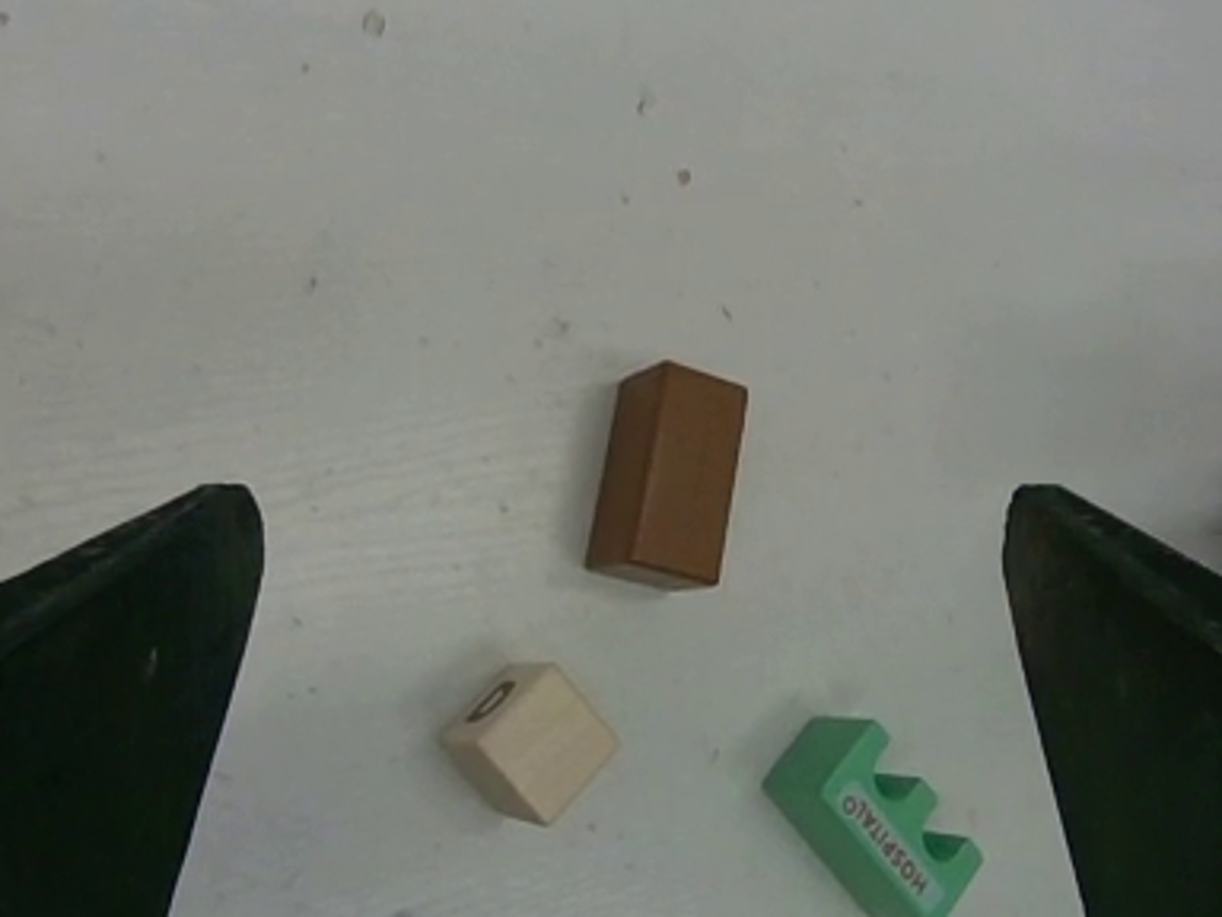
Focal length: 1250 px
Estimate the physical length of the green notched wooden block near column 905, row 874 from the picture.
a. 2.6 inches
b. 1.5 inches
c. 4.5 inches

a.

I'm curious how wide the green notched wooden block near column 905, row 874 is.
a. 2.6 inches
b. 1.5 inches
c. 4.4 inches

b.

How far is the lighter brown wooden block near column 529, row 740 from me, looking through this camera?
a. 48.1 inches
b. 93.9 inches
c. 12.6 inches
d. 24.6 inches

c.

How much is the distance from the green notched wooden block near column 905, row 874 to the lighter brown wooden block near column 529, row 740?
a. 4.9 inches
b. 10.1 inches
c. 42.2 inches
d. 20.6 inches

a.

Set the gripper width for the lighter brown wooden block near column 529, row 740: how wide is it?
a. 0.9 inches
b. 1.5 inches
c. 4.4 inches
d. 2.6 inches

b.

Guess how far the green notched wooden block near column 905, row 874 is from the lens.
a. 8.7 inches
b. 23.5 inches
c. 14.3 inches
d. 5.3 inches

c.

